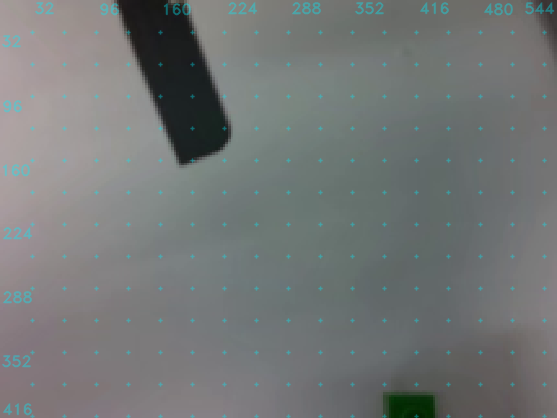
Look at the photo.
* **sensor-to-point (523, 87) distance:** 233 mm
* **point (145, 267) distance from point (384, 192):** 106 mm
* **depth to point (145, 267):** 223 mm
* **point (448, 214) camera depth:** 223 mm
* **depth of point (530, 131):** 228 mm
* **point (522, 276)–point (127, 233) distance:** 165 mm
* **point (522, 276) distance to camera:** 216 mm
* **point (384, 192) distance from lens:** 227 mm
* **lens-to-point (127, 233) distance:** 227 mm
